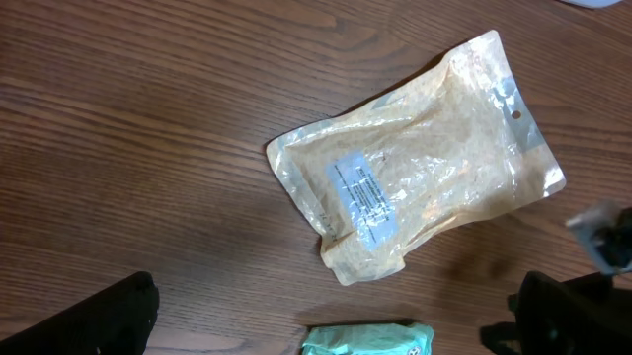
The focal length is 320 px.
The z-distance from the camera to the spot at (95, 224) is 24 centimeters.
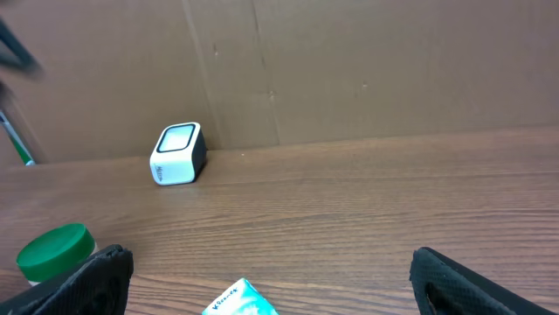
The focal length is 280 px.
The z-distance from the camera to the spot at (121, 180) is 64 centimeters.
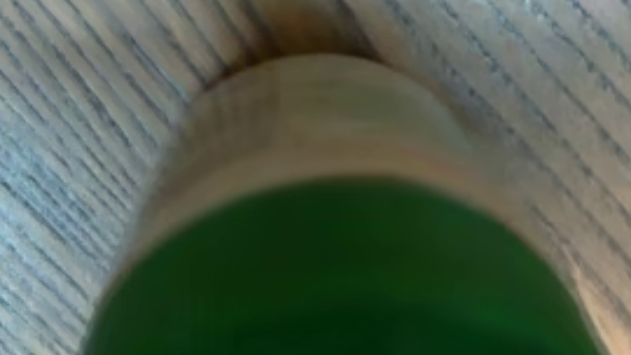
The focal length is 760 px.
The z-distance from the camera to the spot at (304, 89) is 13 centimeters.
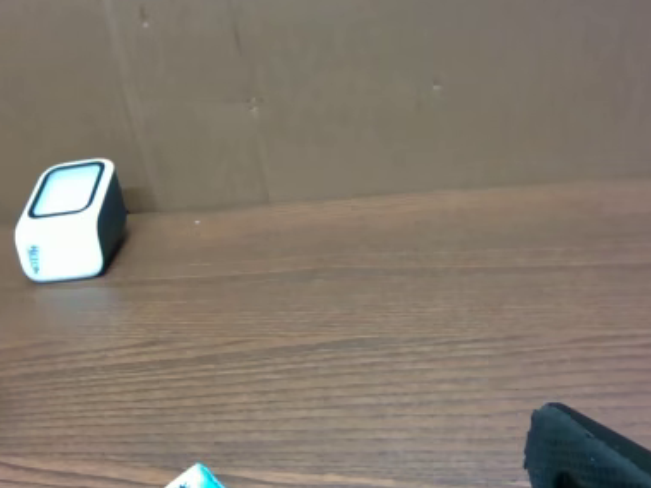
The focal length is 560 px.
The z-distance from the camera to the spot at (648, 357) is 37 centimeters.
